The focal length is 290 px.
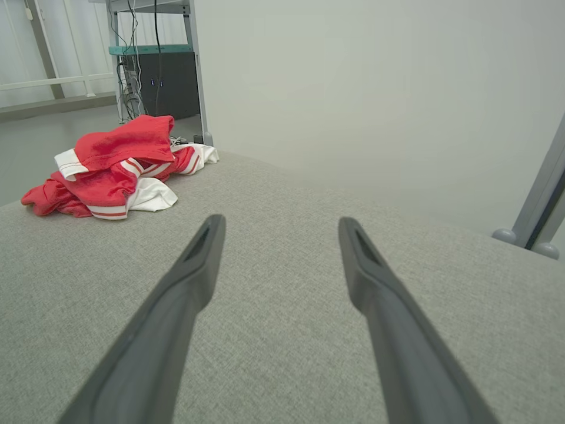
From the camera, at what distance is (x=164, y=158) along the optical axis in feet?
1.309

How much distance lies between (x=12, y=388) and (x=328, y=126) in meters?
0.702

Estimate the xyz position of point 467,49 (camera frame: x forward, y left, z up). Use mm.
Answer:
(487, -325, 286)

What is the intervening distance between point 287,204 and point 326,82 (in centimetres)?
44.6

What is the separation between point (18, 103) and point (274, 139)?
7.586ft

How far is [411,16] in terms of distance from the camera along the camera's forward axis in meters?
0.522

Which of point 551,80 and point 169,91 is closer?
point 551,80

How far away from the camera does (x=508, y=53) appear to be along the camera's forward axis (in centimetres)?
45.4

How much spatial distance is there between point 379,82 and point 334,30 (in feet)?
0.512

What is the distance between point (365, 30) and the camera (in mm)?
585

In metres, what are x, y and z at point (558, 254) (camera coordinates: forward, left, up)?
(0.502, -0.504, -0.077)

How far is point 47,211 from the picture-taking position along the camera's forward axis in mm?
343

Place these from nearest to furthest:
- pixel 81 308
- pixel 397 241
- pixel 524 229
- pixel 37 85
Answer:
pixel 81 308
pixel 397 241
pixel 524 229
pixel 37 85

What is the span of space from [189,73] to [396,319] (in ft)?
6.640

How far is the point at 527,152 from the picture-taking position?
1.589 feet

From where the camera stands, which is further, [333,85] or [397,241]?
[333,85]

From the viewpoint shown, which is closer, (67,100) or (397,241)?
(397,241)

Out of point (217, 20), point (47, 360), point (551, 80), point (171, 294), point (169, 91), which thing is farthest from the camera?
point (169, 91)

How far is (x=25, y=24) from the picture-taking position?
185.6cm

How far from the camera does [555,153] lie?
46.2 centimetres

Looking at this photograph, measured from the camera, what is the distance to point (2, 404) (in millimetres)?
167

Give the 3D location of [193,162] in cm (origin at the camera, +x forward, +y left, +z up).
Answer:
(44.9, 14.0, 7.8)

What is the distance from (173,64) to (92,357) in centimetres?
187.8
